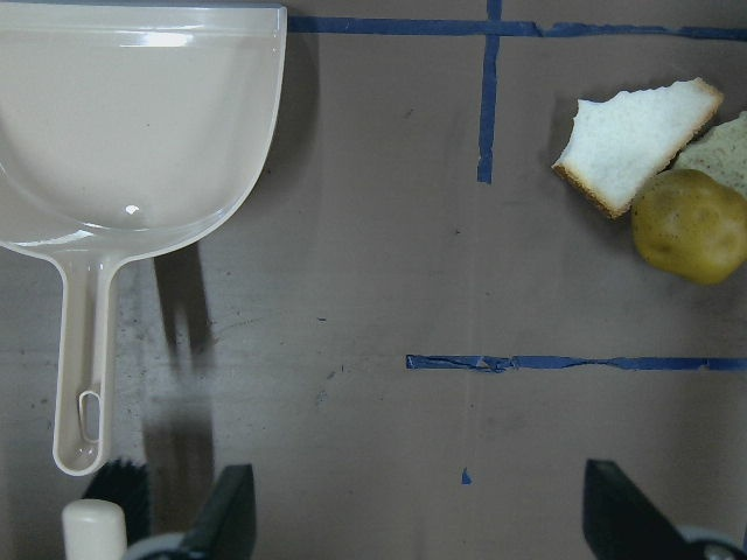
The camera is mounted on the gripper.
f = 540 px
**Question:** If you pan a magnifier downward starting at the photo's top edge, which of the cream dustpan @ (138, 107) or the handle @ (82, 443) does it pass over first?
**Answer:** the cream dustpan

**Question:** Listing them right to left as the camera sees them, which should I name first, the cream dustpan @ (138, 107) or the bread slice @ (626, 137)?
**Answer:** the bread slice

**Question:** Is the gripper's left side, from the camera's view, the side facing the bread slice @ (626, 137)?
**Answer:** no

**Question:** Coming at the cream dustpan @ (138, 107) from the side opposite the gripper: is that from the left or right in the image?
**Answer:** left

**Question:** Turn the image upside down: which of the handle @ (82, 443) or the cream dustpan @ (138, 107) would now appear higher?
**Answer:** the handle

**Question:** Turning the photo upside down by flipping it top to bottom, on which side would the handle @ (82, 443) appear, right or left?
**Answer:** left

